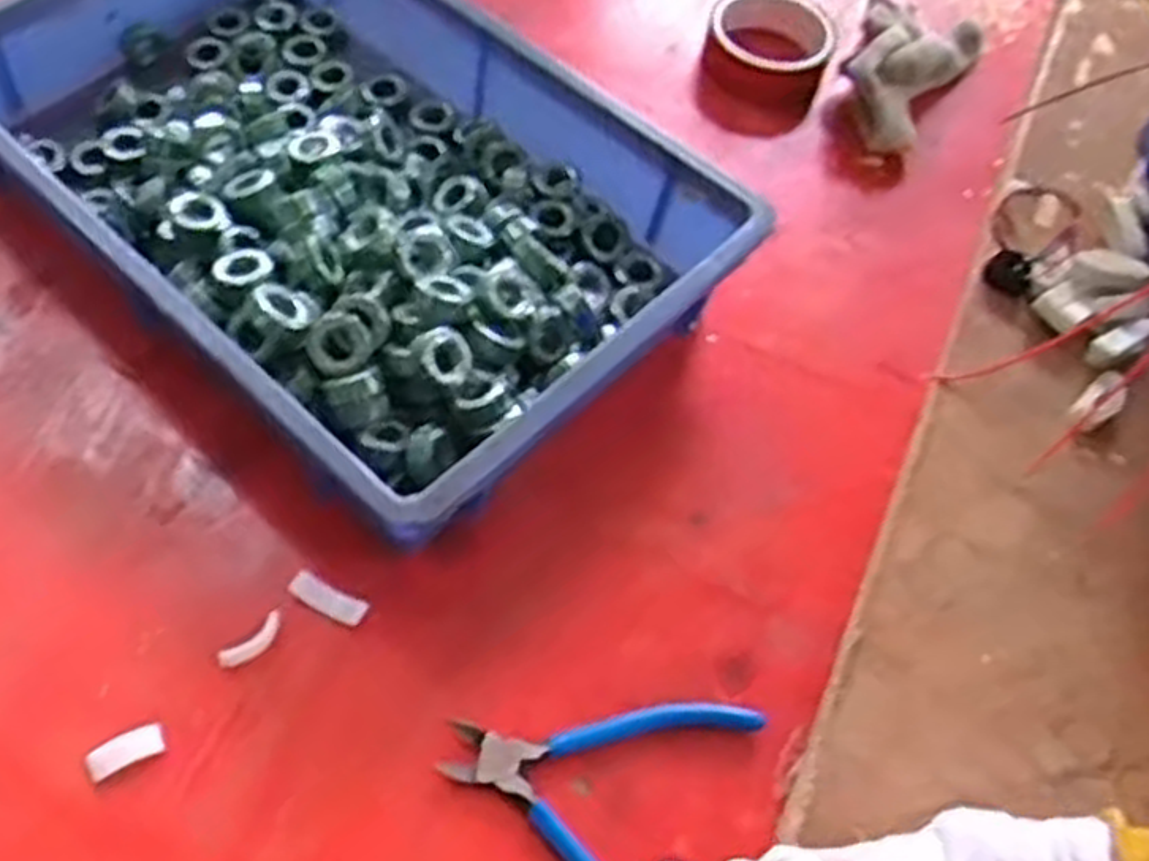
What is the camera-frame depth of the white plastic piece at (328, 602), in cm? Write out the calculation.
Edge pixels: (291, 580), (364, 619)
Real size parallel to the image plane ≈ 4.2 cm
Size in pixels = sqrt((364 - 291)^2 + (619 - 580)^2) = 83 px
Focal length ≈ 1120 px
Depth = focal length * real size / size in pixels = 1120 * 4.2 / 83 = 56.7 cm
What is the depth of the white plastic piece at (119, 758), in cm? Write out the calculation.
Edge pixels: (84, 771), (164, 732)
Real size parallel to the image plane ≈ 4.1 cm
Size in pixels = sqrt((164 - 84)^2 + (771 - 732)^2) = 89 px
Depth = focal length * real size / size in pixels = 1120 * 4.1 / 89 = 51.6 cm
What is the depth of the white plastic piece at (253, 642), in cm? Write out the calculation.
Edge pixels: (218, 665), (282, 615)
Real size parallel to the image plane ≈ 4.0 cm
Size in pixels = sqrt((282 - 218)^2 + (665 - 615)^2) = 81 px
Depth = focal length * real size / size in pixels = 1120 * 4.0 / 81 = 55.3 cm
